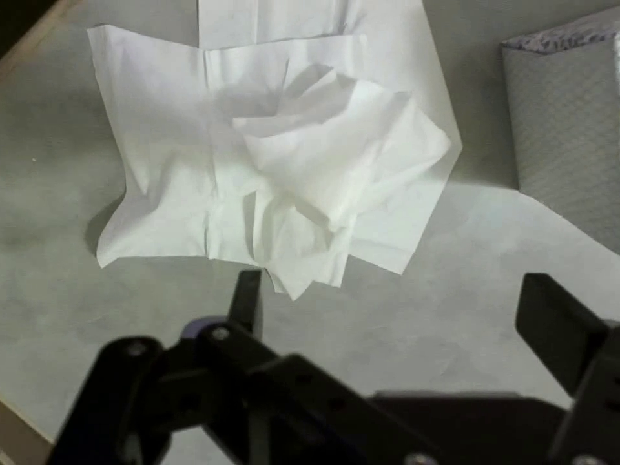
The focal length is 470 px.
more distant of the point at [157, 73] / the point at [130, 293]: The point at [130, 293]
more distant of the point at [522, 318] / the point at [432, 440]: The point at [522, 318]
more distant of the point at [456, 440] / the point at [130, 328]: The point at [130, 328]
